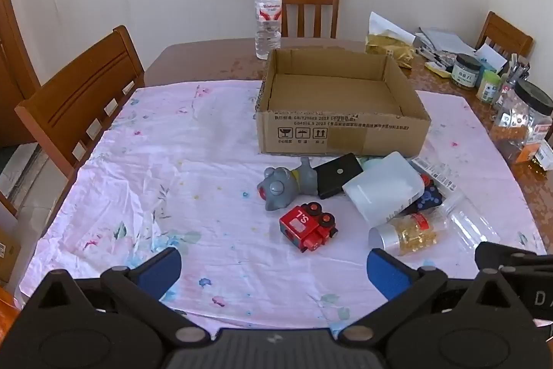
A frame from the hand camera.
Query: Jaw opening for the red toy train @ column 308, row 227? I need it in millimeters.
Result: 48 mm
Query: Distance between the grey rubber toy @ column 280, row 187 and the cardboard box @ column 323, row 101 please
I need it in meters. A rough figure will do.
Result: 0.24 m
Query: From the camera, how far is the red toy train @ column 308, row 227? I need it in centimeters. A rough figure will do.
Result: 31 cm
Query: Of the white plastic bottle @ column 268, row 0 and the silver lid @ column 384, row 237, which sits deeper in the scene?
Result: The white plastic bottle
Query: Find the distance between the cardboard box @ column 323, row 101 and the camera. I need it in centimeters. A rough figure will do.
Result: 50 cm
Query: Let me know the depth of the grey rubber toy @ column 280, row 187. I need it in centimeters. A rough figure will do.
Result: 34 cm
